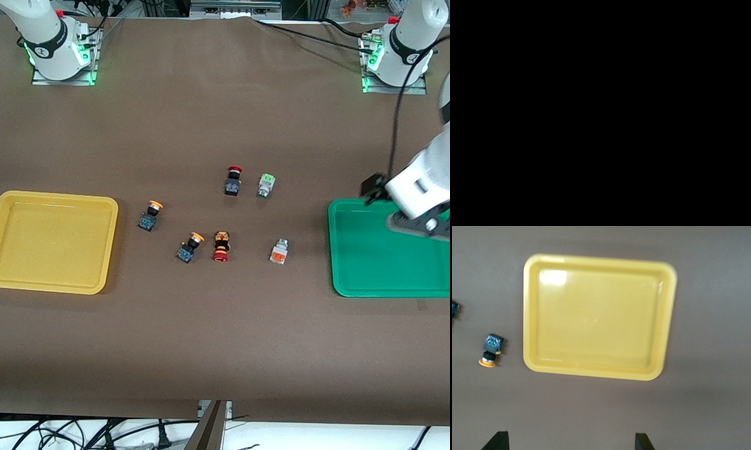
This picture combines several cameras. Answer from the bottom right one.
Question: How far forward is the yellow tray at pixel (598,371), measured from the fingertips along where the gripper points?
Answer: about 35.0 cm

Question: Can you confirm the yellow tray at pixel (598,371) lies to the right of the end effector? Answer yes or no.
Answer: yes

